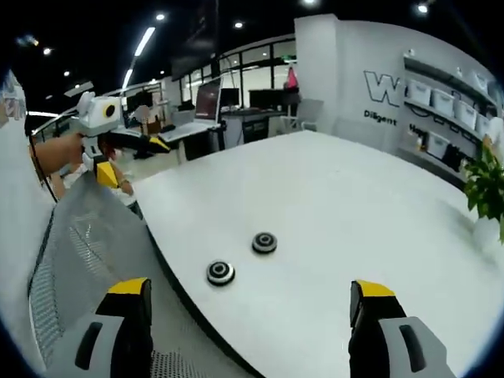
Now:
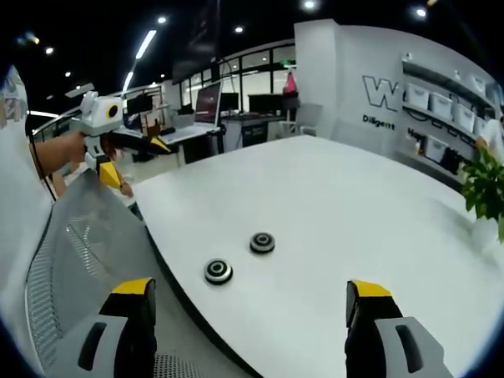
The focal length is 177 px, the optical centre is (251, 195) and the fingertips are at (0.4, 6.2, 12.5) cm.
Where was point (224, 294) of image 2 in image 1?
[226, 295]
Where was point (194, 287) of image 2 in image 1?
[196, 288]
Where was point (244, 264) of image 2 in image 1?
[246, 265]
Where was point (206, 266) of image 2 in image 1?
[208, 267]
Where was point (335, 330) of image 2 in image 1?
[339, 330]
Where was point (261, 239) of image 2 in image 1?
[263, 240]
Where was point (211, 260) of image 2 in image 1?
[213, 261]
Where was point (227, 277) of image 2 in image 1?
[229, 278]
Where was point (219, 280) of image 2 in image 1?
[221, 282]
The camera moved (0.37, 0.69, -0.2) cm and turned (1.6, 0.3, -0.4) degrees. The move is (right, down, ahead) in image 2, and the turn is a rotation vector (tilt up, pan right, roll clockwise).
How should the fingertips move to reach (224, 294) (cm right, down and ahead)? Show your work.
In image 1: (226, 295)
Lens distortion: too large to triangulate
Estimated depth ≈ 22.7 cm
Right of the camera ≈ -3.9 cm
Down from the camera ≈ 14.3 cm
From the fingertips = (right, down, depth) − fingertips = (-3.9, 14.3, 22.7) − (0.4, 6.2, 12.5) = (-4.3, 8.1, 10.2) cm
Between the fingers? no
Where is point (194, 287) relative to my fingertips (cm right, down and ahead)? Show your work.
In image 1: (196, 288)
Lens distortion: too large to triangulate
Estimated depth ≈ 23.4 cm
Right of the camera ≈ -8.6 cm
Down from the camera ≈ 13.9 cm
From the fingertips = (right, down, depth) − fingertips = (-8.6, 13.9, 23.4) − (0.4, 6.2, 12.5) = (-9.0, 7.7, 10.9) cm
Between the fingers? no
